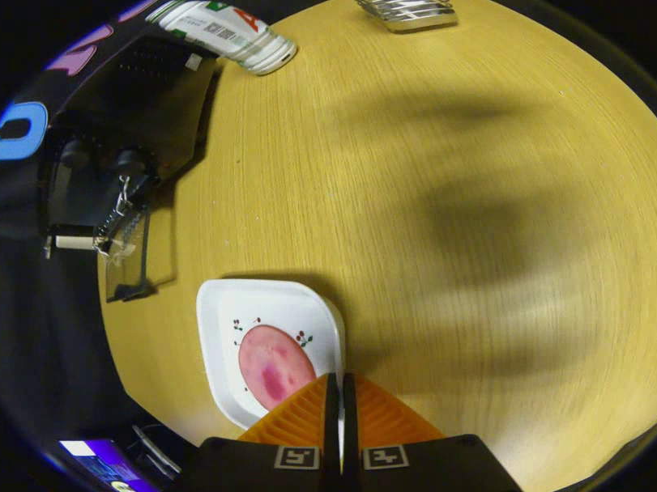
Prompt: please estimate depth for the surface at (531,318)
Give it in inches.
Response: 4in

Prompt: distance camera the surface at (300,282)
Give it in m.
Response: 0.19m

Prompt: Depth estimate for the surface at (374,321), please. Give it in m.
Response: 0.16m

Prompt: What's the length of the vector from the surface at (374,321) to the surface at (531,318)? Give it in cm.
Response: 10cm

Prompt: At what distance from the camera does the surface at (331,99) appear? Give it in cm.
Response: 18cm

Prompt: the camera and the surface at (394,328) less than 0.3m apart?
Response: Yes

